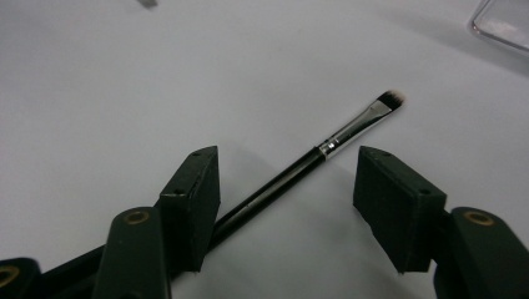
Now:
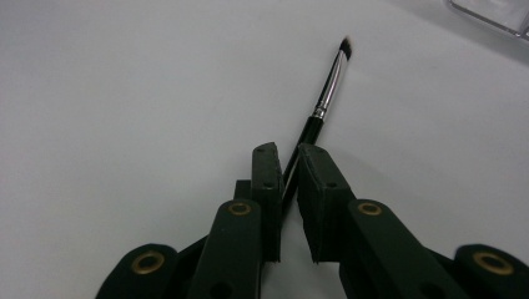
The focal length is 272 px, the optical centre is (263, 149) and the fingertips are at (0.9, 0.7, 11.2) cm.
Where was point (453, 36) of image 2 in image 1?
[483, 64]
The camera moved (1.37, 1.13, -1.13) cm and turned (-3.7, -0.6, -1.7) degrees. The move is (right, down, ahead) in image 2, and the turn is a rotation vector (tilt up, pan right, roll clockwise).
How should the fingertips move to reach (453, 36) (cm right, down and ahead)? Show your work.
Same point in image 1: (483, 64)
Lens distortion: small
Corrected for the turn = (483, 64) rotated by (3.7, 0.6, 1.7) degrees = (495, 50)
Shift in x = 495 - 453 = 42 px
Pixels from centre = 495 - 263 = 232 px
Depth = (focal length * move right - pixels from centre * move ahead) / shift = (272 * 1.37 - 232 * (-1.13)) / 42 = (372.64 - (-262.16)) / 42 = 634.8 / 42 = 15.1 cm
Right of the camera ~ 10.7 cm
Down from the camera ~ -6.3 cm
Offset = (right, down, depth) - fingertips = (10.7, -6.3, 15.1) - (0.9, 0.7, 11.2) = (9.8, -7.0, 3.9) cm
Between the fingers? no
